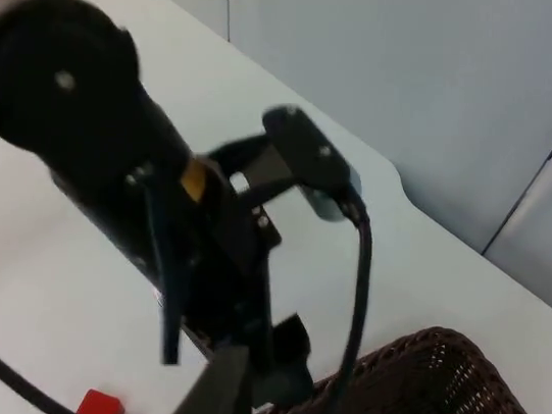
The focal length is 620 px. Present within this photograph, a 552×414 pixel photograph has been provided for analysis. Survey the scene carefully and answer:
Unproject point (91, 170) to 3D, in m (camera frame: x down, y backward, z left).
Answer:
(-0.014, -0.241, 0.071)

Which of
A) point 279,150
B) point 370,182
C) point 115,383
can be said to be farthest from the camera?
point 370,182

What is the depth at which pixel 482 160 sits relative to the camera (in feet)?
1.987

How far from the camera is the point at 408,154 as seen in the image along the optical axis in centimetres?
67.6

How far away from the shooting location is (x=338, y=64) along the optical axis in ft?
2.191

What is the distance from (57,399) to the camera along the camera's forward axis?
21.44 inches

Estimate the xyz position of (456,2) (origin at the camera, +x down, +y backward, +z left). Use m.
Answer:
(-0.168, -0.518, -0.148)

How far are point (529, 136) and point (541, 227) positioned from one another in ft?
0.348

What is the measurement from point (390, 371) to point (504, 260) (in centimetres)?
22.9

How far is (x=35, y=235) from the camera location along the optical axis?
0.630 metres

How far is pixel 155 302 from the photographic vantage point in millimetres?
598

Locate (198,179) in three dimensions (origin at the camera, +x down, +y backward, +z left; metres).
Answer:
(-0.012, -0.275, 0.034)

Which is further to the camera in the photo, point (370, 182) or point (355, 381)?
point (370, 182)

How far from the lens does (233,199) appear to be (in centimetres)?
29.8

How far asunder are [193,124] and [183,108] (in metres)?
0.027

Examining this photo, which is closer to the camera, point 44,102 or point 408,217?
point 44,102

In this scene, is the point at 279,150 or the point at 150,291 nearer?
the point at 279,150

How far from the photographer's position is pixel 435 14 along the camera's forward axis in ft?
1.772

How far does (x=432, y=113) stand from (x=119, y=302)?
13.95 inches

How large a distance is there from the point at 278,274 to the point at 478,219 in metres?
0.224

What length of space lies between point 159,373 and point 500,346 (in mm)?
321

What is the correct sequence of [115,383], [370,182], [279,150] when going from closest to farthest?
[279,150], [115,383], [370,182]

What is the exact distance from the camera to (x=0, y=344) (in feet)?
1.865
